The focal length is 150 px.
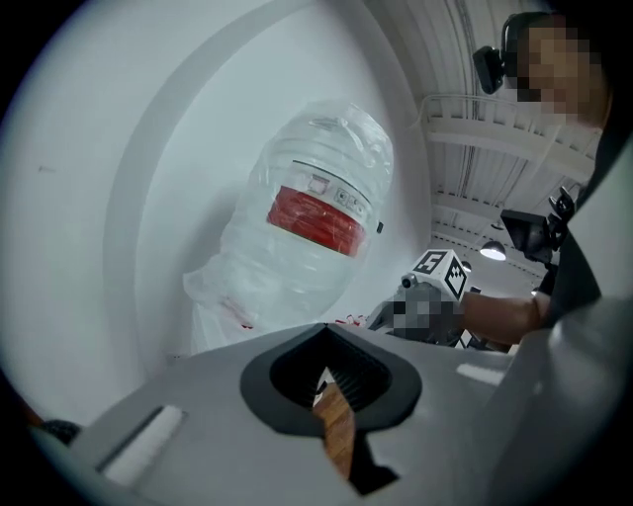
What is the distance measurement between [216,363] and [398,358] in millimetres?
88

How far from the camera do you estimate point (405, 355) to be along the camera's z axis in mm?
61

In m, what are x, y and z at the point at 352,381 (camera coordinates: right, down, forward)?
(0.021, 0.082, 0.075)

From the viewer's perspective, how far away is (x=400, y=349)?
2.61 inches

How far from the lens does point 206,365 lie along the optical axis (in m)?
0.05

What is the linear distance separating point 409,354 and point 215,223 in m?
0.53

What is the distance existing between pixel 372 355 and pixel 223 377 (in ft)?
0.23

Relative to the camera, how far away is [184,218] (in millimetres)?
347

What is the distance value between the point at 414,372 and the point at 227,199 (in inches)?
21.48

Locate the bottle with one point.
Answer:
(317,228)

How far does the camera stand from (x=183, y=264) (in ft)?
1.20

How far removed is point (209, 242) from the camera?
40.9 cm

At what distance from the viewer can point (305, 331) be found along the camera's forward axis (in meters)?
0.09

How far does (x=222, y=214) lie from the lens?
0.42 meters

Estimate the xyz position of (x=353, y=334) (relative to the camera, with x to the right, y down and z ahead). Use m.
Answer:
(0.022, 0.054, 0.088)
